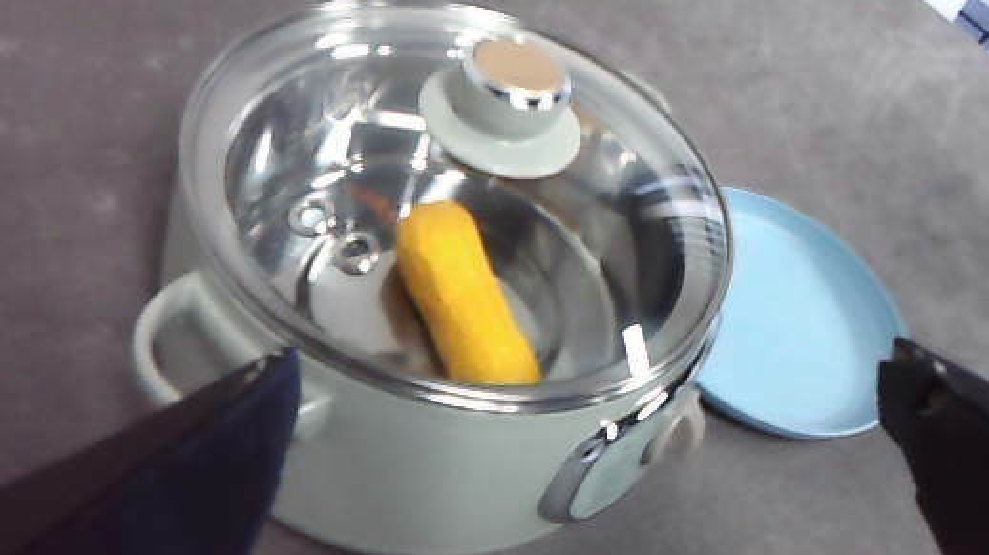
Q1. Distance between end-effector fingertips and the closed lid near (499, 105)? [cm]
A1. 21.4 centimeters

